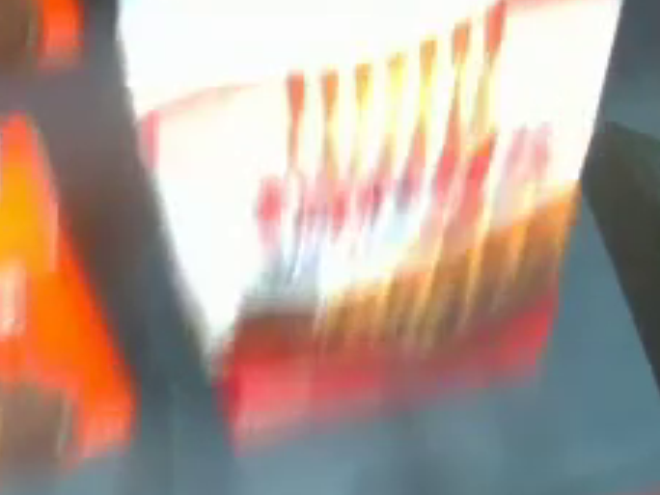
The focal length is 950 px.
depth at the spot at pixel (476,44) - 7.7 inches
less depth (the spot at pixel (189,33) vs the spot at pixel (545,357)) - the spot at pixel (189,33)
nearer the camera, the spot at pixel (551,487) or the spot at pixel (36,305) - the spot at pixel (36,305)
